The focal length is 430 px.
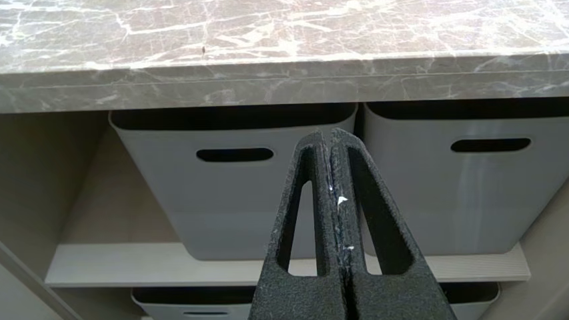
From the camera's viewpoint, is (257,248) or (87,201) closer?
(257,248)

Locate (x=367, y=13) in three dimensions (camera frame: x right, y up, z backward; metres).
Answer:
(0.059, 0.104, -0.307)

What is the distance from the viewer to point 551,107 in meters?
0.409

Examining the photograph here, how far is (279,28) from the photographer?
30.0 centimetres

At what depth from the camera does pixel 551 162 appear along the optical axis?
45.3 cm

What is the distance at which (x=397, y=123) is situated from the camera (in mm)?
413

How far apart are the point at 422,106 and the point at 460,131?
44mm

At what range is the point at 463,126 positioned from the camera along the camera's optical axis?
0.410 meters

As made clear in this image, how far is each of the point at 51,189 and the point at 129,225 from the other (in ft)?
0.415

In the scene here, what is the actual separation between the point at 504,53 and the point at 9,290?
688mm

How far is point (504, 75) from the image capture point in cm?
28.3

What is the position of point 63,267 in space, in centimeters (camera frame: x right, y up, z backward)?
(-33.2, -16.1, -65.7)

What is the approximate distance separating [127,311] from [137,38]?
762 mm

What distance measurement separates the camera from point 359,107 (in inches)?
17.36

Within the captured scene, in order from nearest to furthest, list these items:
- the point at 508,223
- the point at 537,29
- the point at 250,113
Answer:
the point at 537,29
the point at 250,113
the point at 508,223

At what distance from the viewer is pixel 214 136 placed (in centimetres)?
42.1

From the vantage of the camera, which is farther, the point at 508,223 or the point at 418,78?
the point at 508,223

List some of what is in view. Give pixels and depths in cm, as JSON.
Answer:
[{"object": "grey storage tubs", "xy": [235, 183], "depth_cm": 48.2}]
